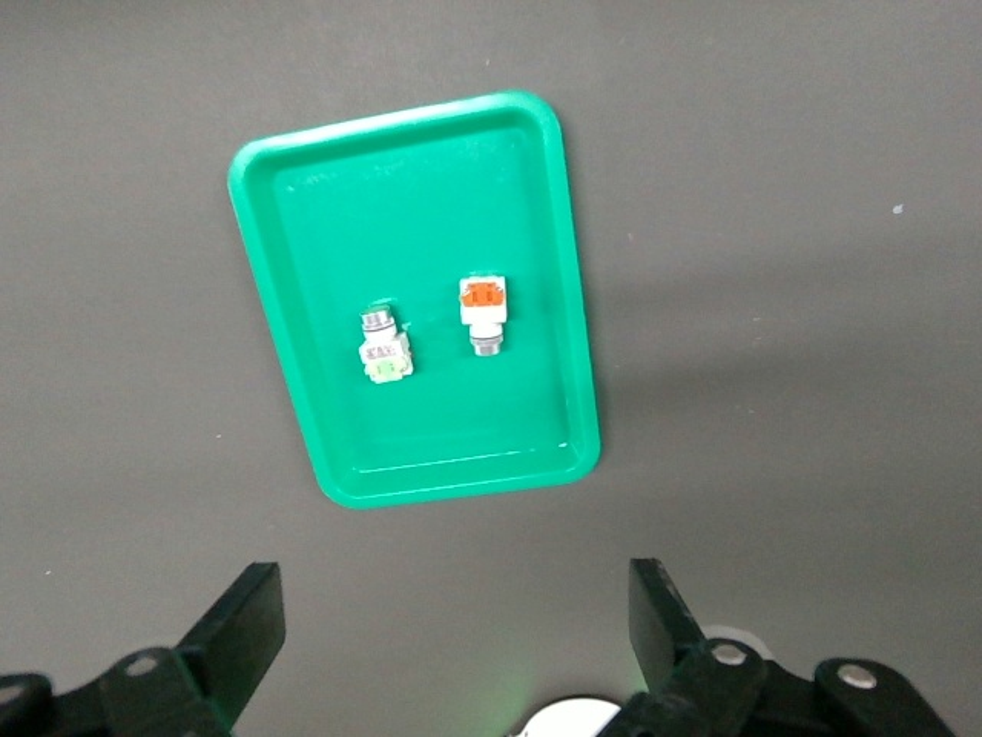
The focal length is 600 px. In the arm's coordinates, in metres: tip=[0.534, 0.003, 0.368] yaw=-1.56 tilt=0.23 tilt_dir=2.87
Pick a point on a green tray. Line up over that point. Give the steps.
Green tray: at (461, 200)
Spot straight below the gripper: (511, 313)
Error right in the image ≈ -0.040 m
Error up in the image ≈ 0.096 m
Image right, in the arm's axes = (cos(yaw), sin(yaw)) = (cos(-1.56), sin(-1.56)) = (0.011, -1.000)
Image up, in the arm's axes = (-sin(yaw), cos(yaw)) = (1.000, 0.011)
Move = error right × image right + error up × image up = -0.040 × (0.011, -1.000) + 0.096 × (1.000, 0.011) = (0.096, 0.041) m
Goal = tip + move = (0.534, 0.003) + (0.096, 0.041) = (0.630, 0.044) m
Distance to move = √(0.096² + 0.041²) = 0.104 m
Lined up already (within 0.02 m)? 0.104 ≥ 0.02, so no
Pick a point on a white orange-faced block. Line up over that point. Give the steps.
White orange-faced block: at (482, 307)
Spot straight below the gripper: (511, 313)
Error right in the image ≈ -0.022 m
Error up in the image ≈ 0.012 m
Image right, in the arm's axes = (cos(yaw), sin(yaw)) = (cos(-1.56), sin(-1.56)) = (0.011, -1.000)
Image up, in the arm's axes = (-sin(yaw), cos(yaw)) = (1.000, 0.011)
Move = error right × image right + error up × image up = -0.022 × (0.011, -1.000) + 0.012 × (1.000, 0.011) = (0.012, 0.022) m
Goal = tip + move = (0.534, 0.003) + (0.012, 0.022) = (0.546, 0.025) m
Distance to move = √(0.012² + 0.022²) = 0.025 m
Lined up already (within 0.02 m)? 0.025 ≥ 0.02, so no
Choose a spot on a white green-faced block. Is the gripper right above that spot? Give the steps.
White green-faced block: at (385, 350)
Spot straight below the gripper: (511, 313)
Error right in the image ≈ -0.105 m
Error up in the image ≈ -0.024 m
Image right, in the arm's axes = (cos(yaw), sin(yaw)) = (cos(-1.56), sin(-1.56)) = (0.011, -1.000)
Image up, in the arm's axes = (-sin(yaw), cos(yaw)) = (1.000, 0.011)
Move = error right × image right + error up × image up = -0.105 × (0.011, -1.000) + (-0.024) × (1.000, 0.011) = (-0.025, 0.105) m
Goal = tip + move = (0.534, 0.003) + (-0.025, 0.105) = (0.509, 0.108) m
Distance to move = √((-0.025)² + 0.105²) = 0.108 m
Lined up (within 0.02 m)? 0.108 ≥ 0.02, so no
